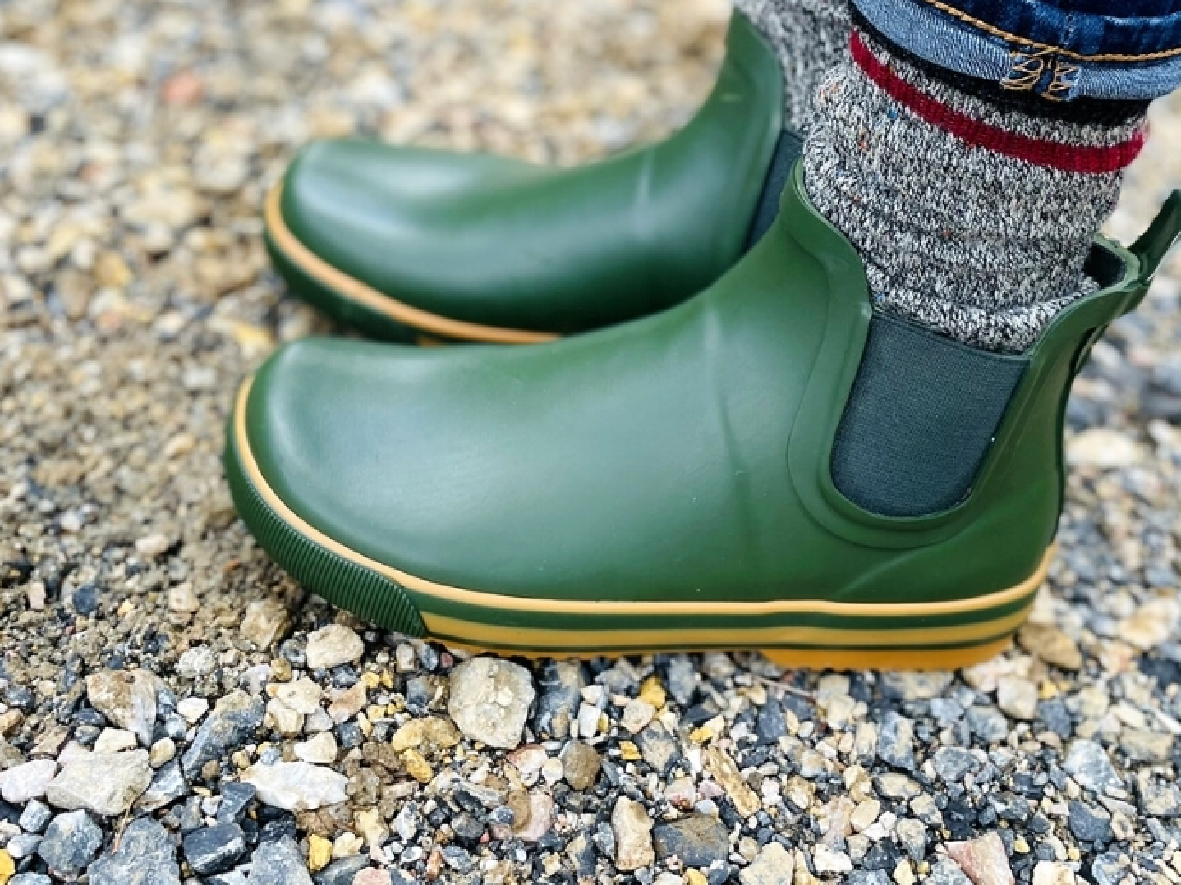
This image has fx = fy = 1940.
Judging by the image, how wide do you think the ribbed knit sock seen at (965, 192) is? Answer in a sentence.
I'd estimate 9.6 cm.

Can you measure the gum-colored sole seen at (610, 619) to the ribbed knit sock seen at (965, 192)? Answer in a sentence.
I'd say 20.2 cm.

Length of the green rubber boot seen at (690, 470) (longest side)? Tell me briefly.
Maybe 28.9 cm.

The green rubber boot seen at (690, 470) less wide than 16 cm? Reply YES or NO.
YES

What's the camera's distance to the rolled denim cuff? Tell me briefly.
56.1 cm from the camera.

